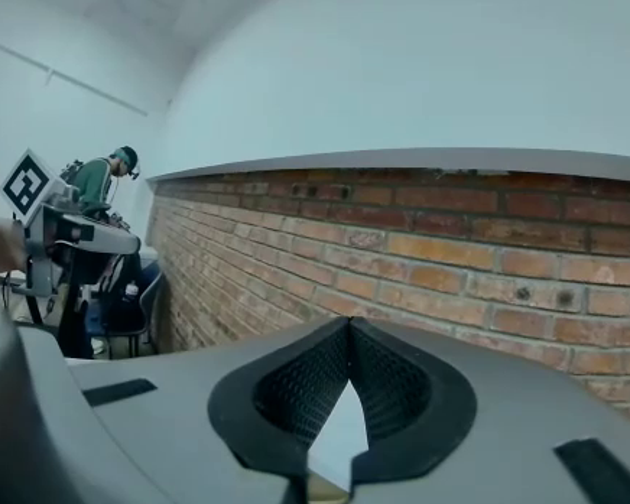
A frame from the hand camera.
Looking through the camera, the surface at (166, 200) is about 1750 mm away.
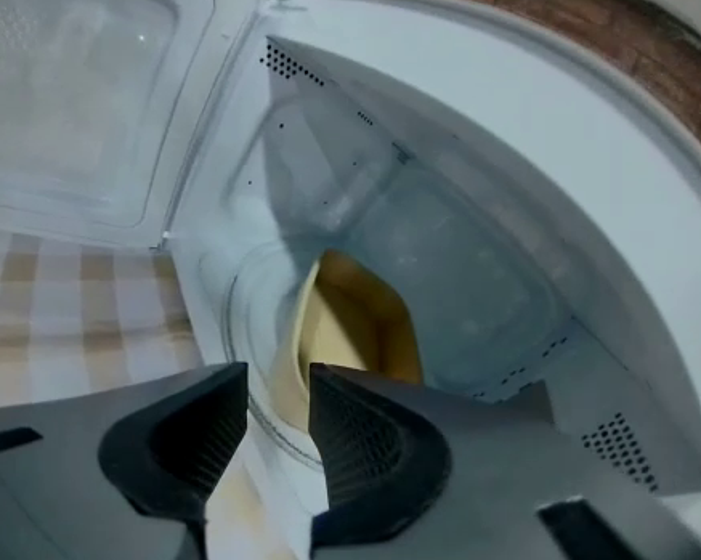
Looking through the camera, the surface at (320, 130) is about 197 mm away.
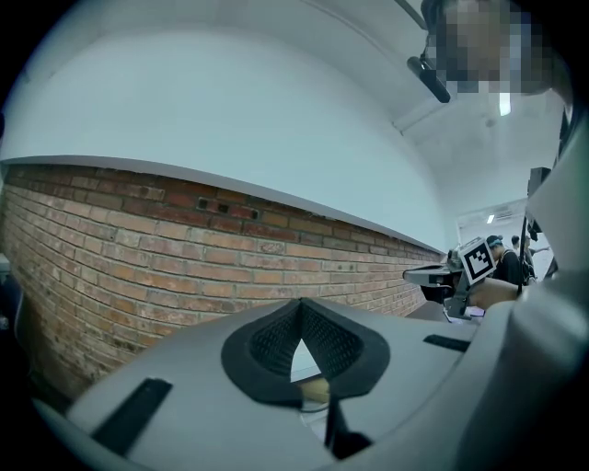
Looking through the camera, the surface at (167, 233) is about 382 mm away.
